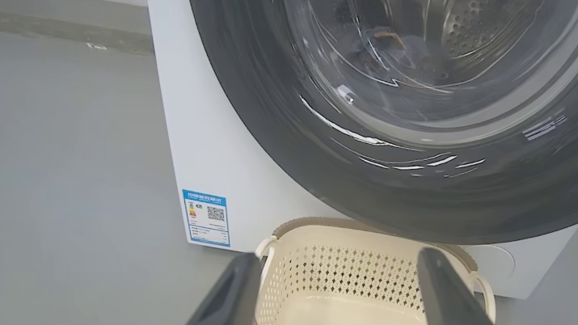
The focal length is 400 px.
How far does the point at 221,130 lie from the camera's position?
1.633ft

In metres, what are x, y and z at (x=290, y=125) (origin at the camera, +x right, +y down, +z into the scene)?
(0.003, -0.039, 0.441)

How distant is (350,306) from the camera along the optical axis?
563 millimetres

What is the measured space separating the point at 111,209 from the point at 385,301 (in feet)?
1.571

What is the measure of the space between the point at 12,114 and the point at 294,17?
768 millimetres

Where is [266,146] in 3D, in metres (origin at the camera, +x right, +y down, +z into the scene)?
(-0.024, -0.016, 0.449)

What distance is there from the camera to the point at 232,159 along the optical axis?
51.9 centimetres

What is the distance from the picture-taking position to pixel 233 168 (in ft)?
1.725

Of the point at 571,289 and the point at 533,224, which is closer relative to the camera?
the point at 533,224

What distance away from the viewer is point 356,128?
1.426ft

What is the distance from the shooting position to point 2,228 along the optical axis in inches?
25.85

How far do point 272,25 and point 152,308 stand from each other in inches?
15.78

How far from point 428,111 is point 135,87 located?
83.3cm

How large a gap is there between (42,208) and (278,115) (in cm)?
48.6

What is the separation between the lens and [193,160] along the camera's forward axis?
0.533 metres

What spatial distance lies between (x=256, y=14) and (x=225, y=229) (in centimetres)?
31.3

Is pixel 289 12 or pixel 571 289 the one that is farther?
pixel 571 289

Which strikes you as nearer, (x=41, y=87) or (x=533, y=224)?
(x=533, y=224)

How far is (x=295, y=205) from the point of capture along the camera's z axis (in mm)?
541

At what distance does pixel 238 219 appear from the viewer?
0.576m

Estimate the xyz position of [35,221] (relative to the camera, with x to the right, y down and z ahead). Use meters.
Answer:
(-0.397, 0.095, 0.673)

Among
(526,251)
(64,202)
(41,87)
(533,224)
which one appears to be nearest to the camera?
(533,224)

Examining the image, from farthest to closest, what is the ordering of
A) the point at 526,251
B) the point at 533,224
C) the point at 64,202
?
the point at 64,202 → the point at 526,251 → the point at 533,224
